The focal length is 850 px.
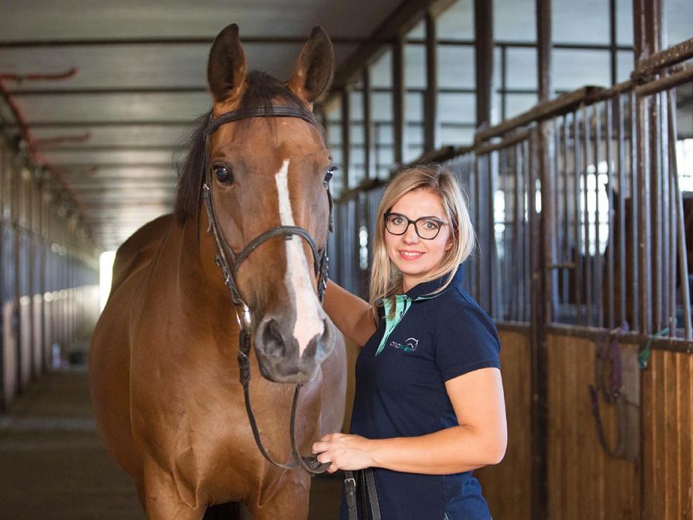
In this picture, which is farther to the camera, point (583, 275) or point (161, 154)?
point (161, 154)

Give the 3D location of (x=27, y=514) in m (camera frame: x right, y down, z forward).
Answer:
(-1.69, 1.35, 4.51)

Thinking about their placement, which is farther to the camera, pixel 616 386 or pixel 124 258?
pixel 124 258

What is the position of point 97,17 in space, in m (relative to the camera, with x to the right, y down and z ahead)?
(-1.79, -1.74, 6.11)

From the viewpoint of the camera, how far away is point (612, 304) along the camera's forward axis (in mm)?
3024

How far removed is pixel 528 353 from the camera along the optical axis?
144 inches

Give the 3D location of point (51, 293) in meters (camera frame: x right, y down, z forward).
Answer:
(-4.85, 0.55, 13.96)

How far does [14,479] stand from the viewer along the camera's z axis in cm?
544

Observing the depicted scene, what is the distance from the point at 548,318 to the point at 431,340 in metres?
2.10

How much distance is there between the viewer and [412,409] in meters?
1.59

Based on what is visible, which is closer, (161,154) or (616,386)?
(616,386)

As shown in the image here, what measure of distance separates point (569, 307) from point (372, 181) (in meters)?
1.88

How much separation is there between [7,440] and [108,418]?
4605 millimetres

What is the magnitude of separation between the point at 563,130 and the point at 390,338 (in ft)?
6.87

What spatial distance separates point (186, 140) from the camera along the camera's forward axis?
2139 millimetres

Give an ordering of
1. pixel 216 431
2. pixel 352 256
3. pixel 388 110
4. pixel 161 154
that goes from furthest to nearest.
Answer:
1. pixel 161 154
2. pixel 388 110
3. pixel 352 256
4. pixel 216 431

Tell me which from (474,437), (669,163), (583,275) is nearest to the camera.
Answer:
(474,437)

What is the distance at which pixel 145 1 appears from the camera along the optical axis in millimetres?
5754

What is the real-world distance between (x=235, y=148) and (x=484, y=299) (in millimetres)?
2884

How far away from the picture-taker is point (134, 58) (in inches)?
288

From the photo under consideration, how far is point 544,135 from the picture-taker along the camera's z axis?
3.56 m

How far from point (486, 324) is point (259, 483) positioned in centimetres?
83

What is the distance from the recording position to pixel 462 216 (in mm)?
1632
